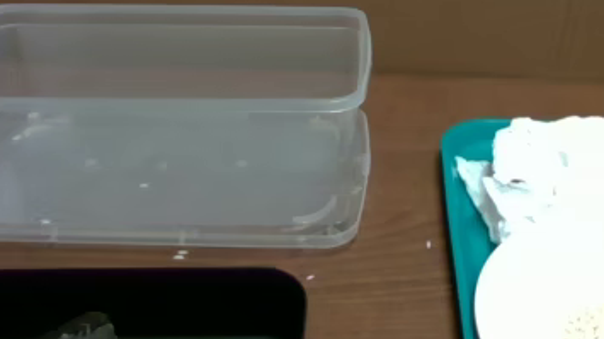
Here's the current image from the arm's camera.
Are the camera and the spot at pixel <46, 224> separated by more than 20 cm? True or false? -> true
Quick one: the spot at pixel <562, 179> nearer the lens than the spot at pixel <72, 77>? True or false? -> true
Roughly how far is the spot at pixel <278, 246> from the spot at pixel <339, 82> in the actual scene? Answer in centimetres. -> approx. 18.4 cm
Relative to the camera, is the spot at pixel <245, 65> nearer than the spot at pixel <278, 246>? True or false? -> false
